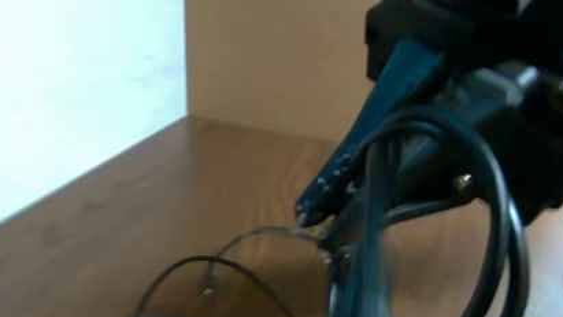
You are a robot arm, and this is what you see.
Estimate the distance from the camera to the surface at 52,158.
Approximately 0.654 m.
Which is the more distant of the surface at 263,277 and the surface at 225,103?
The surface at 225,103.
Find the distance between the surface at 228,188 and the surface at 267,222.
Approximately 0.124 m.
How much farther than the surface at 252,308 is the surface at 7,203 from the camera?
Approximately 0.104 m.
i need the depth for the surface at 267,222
Approximately 0.649 m.
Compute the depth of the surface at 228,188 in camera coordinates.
Approximately 0.742 m.
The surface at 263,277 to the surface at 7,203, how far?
Approximately 0.366 m.
